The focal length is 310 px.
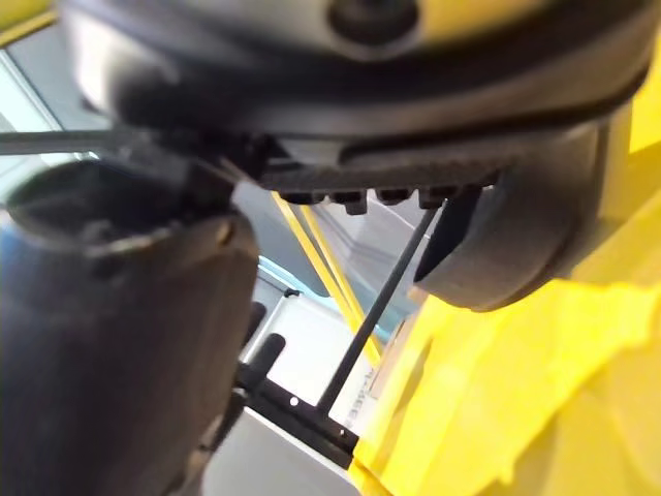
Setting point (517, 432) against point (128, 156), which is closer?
point (128, 156)

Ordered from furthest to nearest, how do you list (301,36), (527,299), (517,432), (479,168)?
(527,299)
(517,432)
(479,168)
(301,36)

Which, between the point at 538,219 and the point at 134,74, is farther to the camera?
the point at 538,219

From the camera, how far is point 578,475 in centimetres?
8.3

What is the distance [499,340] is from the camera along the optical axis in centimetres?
15.8

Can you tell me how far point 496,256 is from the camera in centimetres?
15.2

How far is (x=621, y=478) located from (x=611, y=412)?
18 mm

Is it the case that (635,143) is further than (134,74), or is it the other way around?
(635,143)

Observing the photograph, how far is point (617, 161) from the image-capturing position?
0.136 metres

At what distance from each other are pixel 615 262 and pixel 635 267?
10 mm

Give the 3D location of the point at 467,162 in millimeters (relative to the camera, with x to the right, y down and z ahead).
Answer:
(27, -19, 65)

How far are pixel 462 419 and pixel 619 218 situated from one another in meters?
0.110

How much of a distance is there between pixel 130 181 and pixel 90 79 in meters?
0.019

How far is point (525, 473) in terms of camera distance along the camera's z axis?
0.326ft

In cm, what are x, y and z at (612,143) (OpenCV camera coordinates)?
(12.2, -5.0, 13.7)

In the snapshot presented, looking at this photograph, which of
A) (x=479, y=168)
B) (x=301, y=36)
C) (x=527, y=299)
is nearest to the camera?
(x=301, y=36)

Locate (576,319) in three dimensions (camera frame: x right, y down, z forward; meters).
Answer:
(0.090, 0.025, 0.117)

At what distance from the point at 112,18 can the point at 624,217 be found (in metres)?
0.167

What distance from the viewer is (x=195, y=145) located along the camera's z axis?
0.162 ft

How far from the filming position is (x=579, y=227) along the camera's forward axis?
135 mm

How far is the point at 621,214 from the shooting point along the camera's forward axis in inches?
4.92

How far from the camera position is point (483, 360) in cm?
16.0
